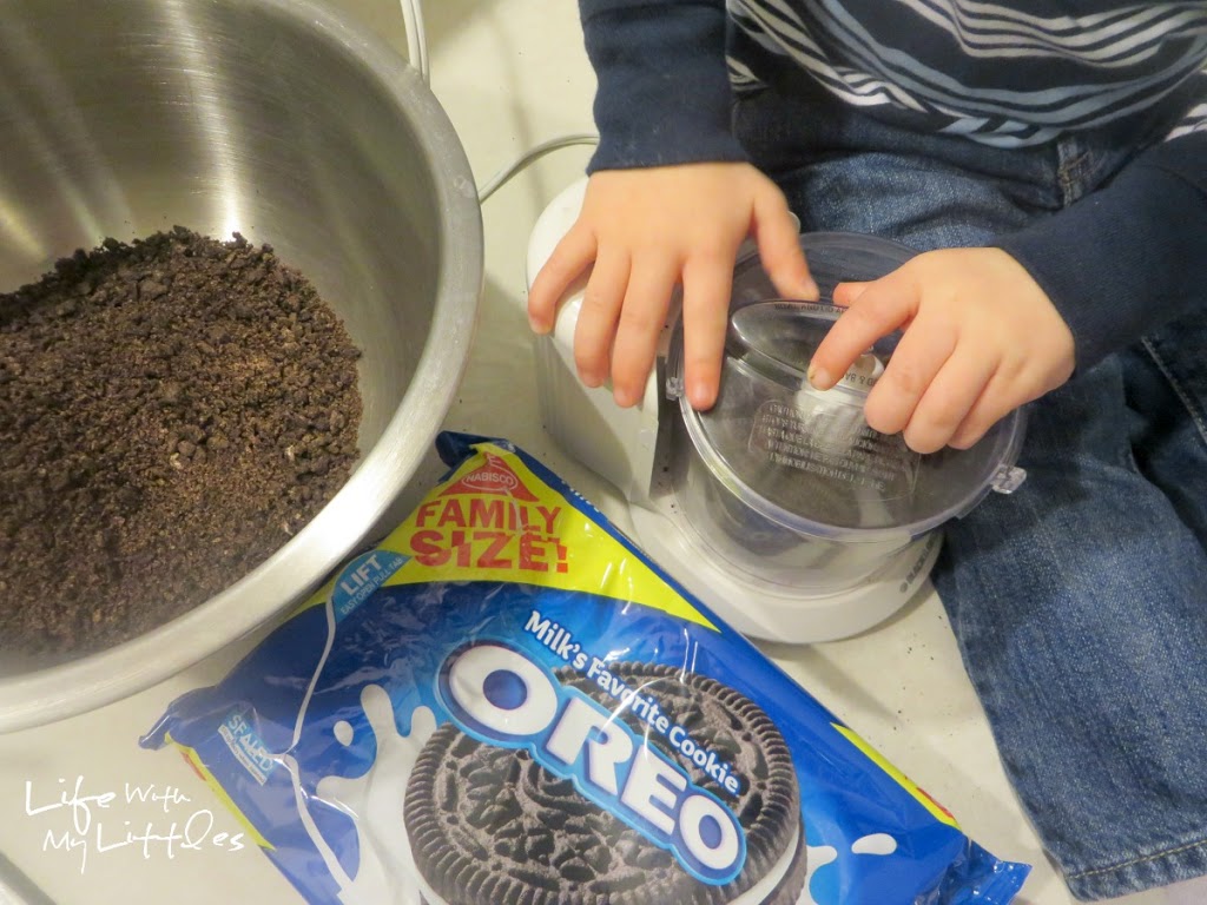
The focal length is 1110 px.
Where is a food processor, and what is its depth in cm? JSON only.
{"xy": [769, 455], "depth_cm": 35.5}
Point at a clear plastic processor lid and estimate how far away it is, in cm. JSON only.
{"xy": [826, 428], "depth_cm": 35.4}
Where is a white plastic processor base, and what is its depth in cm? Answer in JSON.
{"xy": [657, 502], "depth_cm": 42.3}
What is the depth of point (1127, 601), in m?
0.39
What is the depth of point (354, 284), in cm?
41.1
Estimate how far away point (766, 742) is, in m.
0.35
